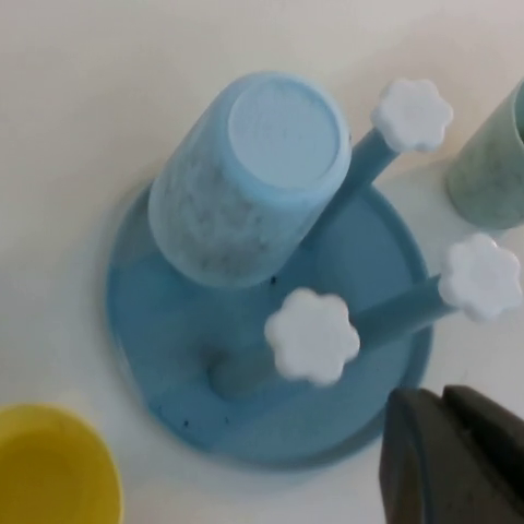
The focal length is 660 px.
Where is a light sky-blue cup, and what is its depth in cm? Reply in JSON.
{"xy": [252, 175], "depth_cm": 26.7}
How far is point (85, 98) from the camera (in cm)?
43.2
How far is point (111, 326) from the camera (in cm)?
37.9
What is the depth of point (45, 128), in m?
0.420
